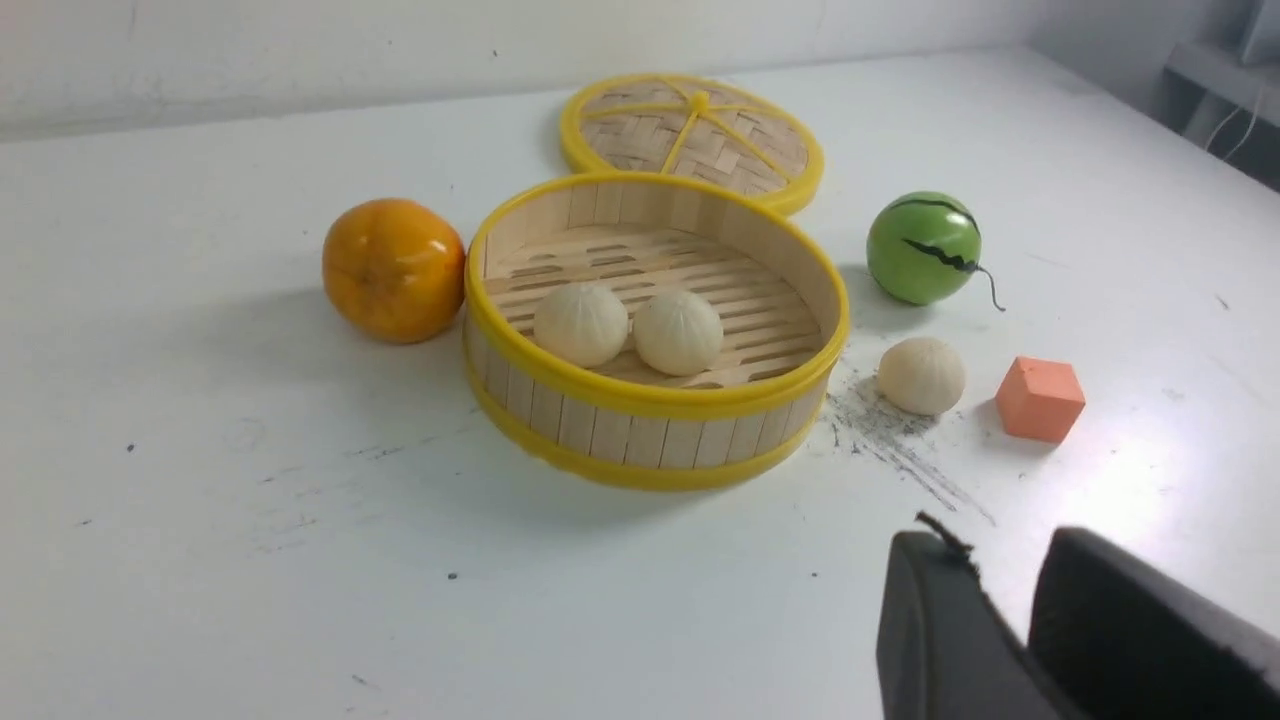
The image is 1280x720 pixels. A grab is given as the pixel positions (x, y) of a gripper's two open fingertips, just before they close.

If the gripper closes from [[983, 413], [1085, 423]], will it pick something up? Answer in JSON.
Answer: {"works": true}

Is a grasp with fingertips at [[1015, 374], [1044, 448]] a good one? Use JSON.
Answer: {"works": true}

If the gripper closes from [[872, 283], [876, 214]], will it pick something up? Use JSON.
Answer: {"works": false, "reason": "slips"}

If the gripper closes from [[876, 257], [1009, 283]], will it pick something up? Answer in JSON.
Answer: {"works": false, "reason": "slips"}

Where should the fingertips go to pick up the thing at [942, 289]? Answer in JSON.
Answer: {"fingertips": [[861, 239], [990, 259]]}

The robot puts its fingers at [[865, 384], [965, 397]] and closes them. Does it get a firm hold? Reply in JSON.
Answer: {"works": true}

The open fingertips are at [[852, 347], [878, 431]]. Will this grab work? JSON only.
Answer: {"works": false, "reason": "slips"}

